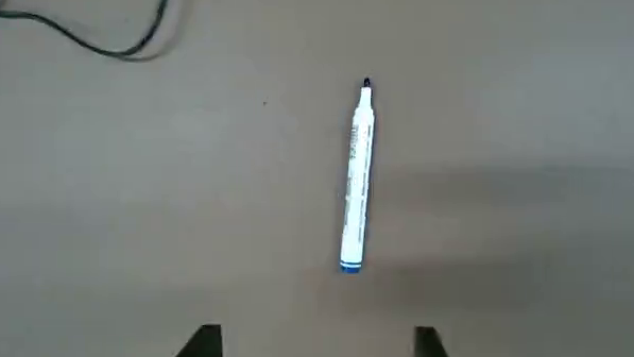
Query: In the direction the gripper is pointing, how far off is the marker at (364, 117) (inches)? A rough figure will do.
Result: About 6 in
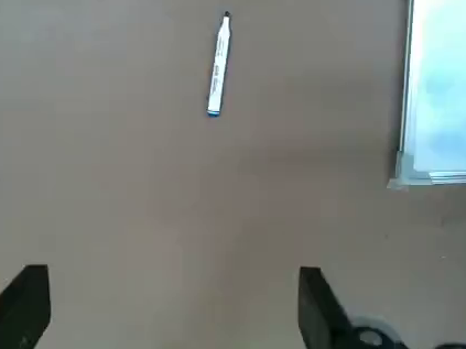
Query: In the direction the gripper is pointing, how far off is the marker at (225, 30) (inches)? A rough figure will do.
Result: About 17 in
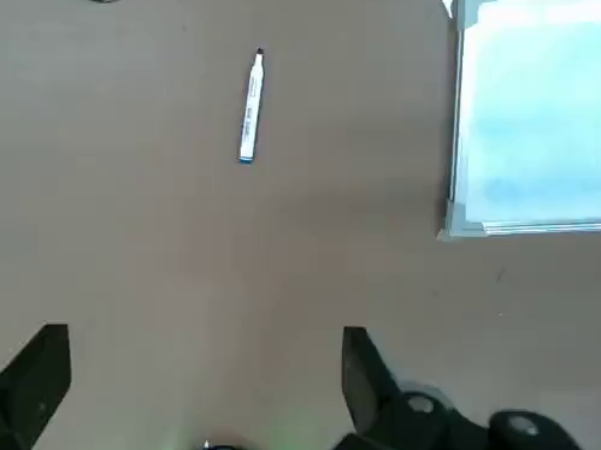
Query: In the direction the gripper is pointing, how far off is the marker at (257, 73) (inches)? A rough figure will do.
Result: About 17 in
